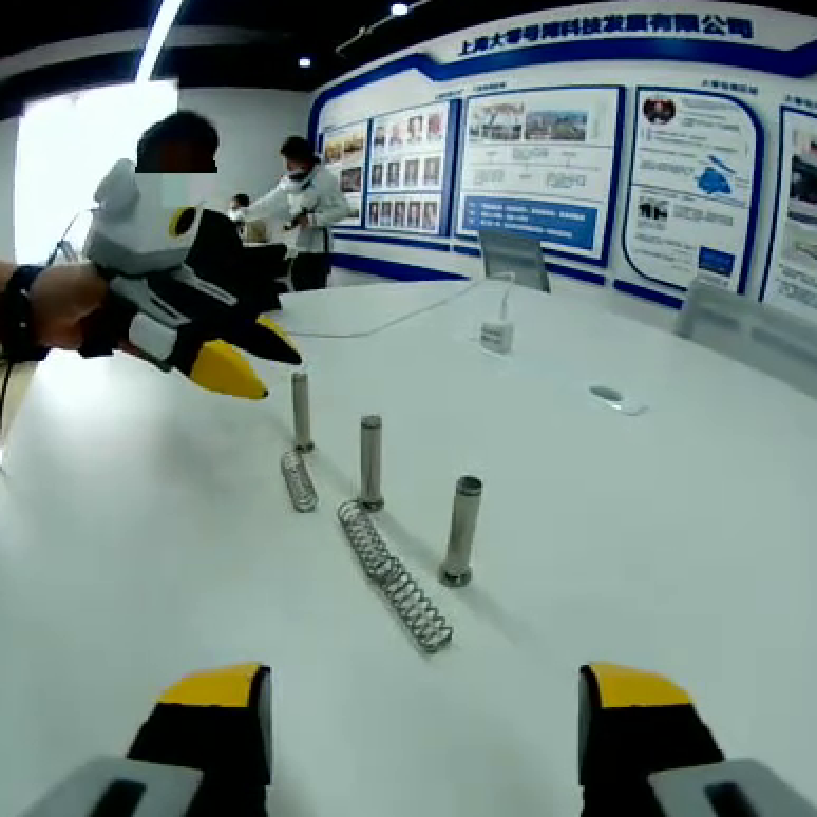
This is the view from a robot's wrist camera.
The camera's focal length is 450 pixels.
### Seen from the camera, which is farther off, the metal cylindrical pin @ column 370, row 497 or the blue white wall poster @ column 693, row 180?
The blue white wall poster.

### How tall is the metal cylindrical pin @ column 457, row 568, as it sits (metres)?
0.056 m.

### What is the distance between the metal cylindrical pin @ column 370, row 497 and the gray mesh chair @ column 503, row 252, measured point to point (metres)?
1.988 m.

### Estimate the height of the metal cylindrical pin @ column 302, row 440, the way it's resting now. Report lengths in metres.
0.055 m.

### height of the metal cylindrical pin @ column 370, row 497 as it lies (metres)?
0.056 m.

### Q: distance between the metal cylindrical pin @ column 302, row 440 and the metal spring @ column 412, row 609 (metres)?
0.164 m.

